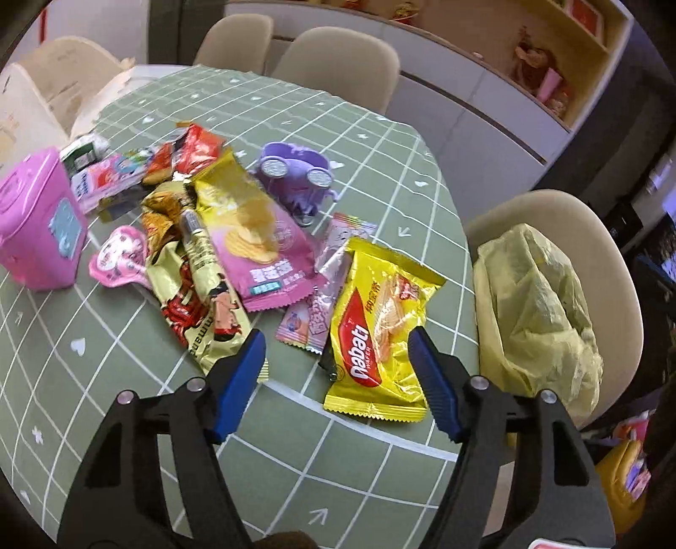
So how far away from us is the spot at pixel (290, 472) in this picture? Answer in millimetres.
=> 117 mm.
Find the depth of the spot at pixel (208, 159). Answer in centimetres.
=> 20 cm.
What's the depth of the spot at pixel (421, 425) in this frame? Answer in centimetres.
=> 15 cm.
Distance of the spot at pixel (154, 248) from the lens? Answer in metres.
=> 0.13 m.
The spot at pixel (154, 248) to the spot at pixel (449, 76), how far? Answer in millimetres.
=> 1074 mm.
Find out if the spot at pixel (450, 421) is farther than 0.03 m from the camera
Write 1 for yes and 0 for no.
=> 1
